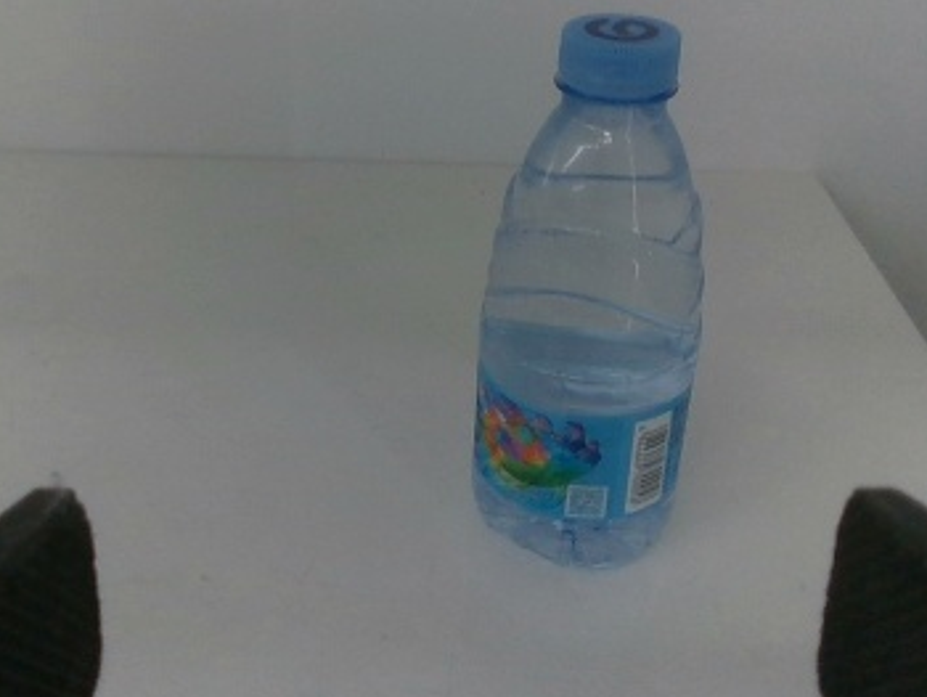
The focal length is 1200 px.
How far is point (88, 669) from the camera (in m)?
0.115
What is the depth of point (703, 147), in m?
0.649
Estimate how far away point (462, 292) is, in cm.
53.6
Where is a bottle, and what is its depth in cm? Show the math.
Position in the image: (591, 300)
Endpoints: (488, 277), (701, 301)
Size in the image = sqrt((701 - 488)^2 + (301 - 277)^2) = 214 px
Real size ≈ 6.1 cm
Depth = focal length * real size / size in the image = 1200 * 6.1 / 214 = 34.2 cm
